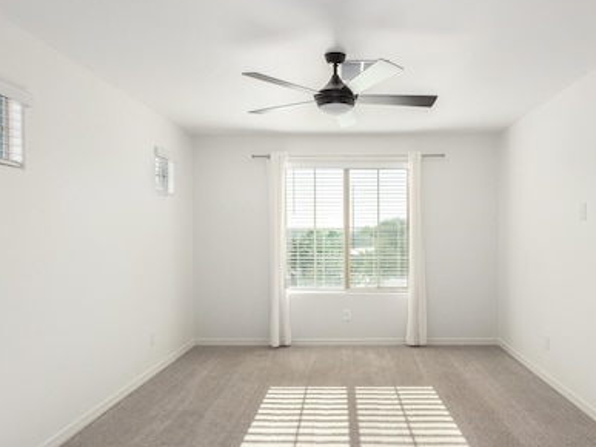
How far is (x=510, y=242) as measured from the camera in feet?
16.2

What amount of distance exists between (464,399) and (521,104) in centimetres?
263

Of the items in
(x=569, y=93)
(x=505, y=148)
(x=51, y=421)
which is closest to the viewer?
(x=51, y=421)

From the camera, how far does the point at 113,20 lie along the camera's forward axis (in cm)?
264

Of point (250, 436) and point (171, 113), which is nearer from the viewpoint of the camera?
point (250, 436)

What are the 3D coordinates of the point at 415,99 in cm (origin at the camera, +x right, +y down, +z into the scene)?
(80, -84, 313)

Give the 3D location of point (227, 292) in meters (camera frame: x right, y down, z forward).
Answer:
(-0.82, 0.82, 5.67)

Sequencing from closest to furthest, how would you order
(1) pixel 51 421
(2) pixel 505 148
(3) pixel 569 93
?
1. (1) pixel 51 421
2. (3) pixel 569 93
3. (2) pixel 505 148

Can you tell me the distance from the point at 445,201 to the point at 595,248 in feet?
7.52

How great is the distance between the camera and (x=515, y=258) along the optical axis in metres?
4.80

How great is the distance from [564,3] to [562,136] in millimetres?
1711

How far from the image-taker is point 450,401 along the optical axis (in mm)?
3589

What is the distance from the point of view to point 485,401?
11.6 feet

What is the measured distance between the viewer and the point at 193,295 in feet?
18.6

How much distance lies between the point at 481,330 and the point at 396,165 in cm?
219

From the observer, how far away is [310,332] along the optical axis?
5.56 metres

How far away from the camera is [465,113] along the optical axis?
4430mm

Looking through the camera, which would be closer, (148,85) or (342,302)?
(148,85)

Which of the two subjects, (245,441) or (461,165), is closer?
(245,441)

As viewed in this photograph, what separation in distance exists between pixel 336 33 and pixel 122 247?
2.45m

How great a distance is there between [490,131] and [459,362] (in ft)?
8.57

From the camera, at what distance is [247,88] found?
3.76 m

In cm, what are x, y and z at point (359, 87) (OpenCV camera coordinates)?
(40, -87, 299)
